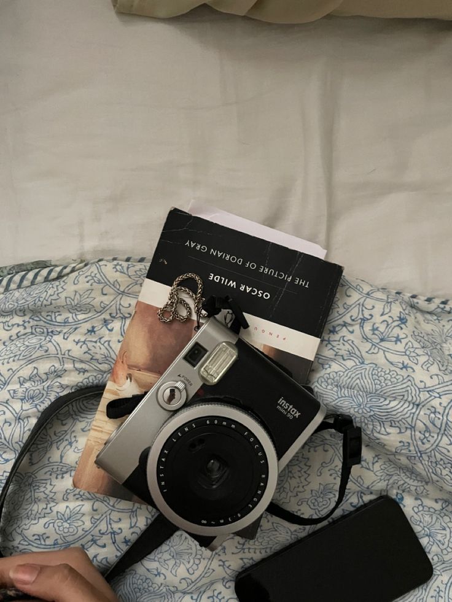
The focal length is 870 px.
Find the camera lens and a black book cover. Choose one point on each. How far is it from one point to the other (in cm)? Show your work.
Camera lens: at (212, 469), depth ≈ 52.1 cm
Black book cover: at (223, 270), depth ≈ 56.3 cm
Offset across the image ≈ 12.1 cm
Depth offset = 56.3 - 52.1 = 4.2 cm
Straight-line distance = √(offset across the image² + depth offset²) = √(12.1² + 4.2²) = 12.8 cm
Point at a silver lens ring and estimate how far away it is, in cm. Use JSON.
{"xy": [194, 417], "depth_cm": 50.1}
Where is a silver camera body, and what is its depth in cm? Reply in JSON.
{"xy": [212, 436], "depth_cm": 50.5}
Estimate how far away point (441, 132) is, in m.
0.599
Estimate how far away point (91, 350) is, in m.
0.569
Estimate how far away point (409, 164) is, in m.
0.598
